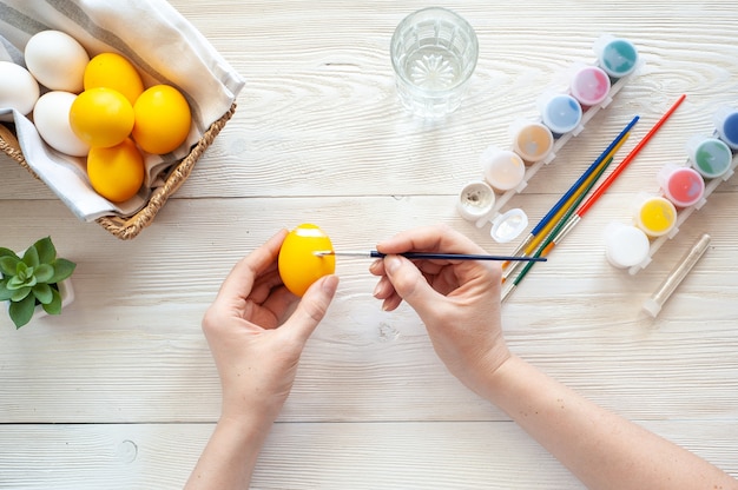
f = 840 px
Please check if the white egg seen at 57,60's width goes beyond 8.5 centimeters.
No
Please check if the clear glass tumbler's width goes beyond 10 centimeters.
No
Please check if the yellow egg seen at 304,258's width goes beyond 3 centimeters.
Yes
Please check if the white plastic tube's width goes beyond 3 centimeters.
No
